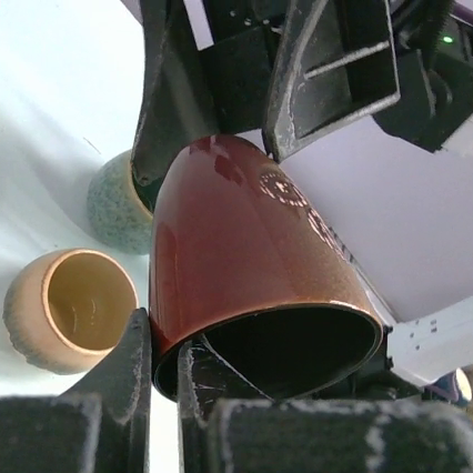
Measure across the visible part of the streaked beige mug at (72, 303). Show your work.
True size ≈ 10.2 cm
Edges: (22, 354), (115, 261)
Size in pixels = sqrt((115 - 22)^2 + (354 - 261)^2) = 132 px
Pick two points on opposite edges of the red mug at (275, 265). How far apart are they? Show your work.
True size ≈ 5.9 cm
Edges: (150, 267), (349, 265)
Size in pixels = sqrt((349 - 150)^2 + (267 - 265)^2) = 199 px
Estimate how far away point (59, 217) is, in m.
0.440
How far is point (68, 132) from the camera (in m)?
0.479
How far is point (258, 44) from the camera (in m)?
0.220
